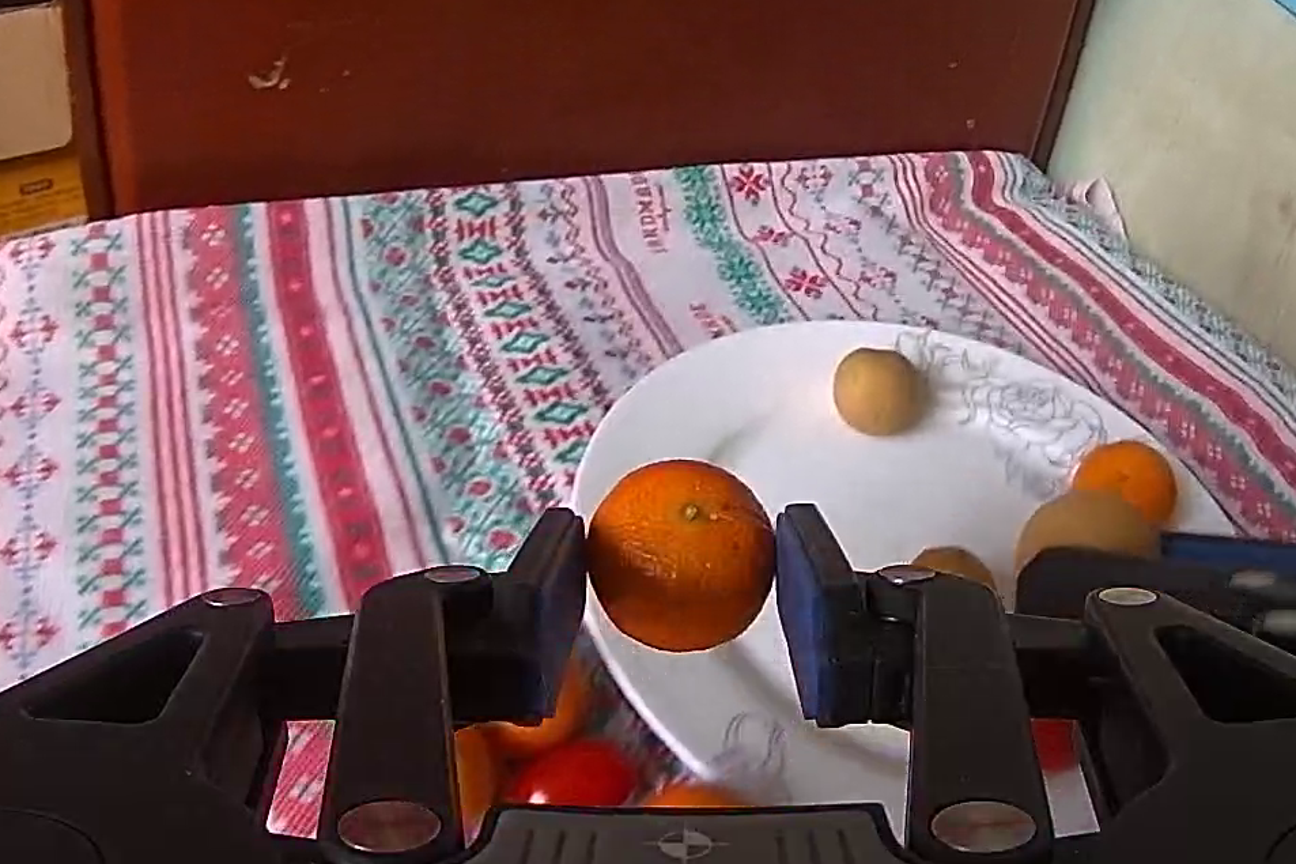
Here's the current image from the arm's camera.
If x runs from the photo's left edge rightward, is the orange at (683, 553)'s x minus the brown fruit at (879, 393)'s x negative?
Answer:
Yes
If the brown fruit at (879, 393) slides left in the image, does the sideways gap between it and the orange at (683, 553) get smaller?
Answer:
Yes
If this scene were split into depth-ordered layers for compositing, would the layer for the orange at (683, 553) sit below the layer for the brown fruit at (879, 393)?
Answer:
No
